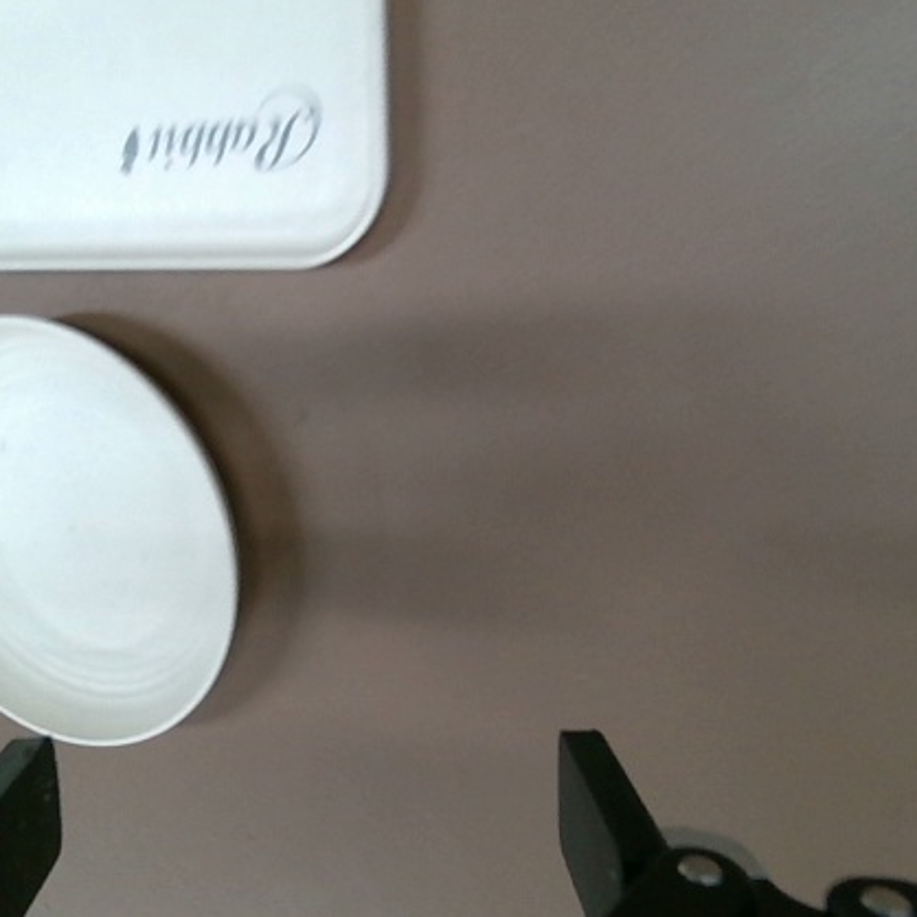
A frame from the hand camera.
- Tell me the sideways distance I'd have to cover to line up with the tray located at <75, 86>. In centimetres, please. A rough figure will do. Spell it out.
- Left by ten centimetres.
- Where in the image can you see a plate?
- <58, 529>
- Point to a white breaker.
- Not in the image.
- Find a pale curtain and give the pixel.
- Not found.
